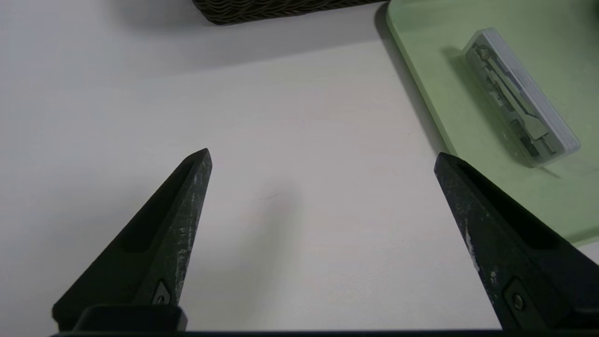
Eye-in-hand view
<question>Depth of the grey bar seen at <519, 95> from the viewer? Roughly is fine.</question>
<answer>24 cm</answer>
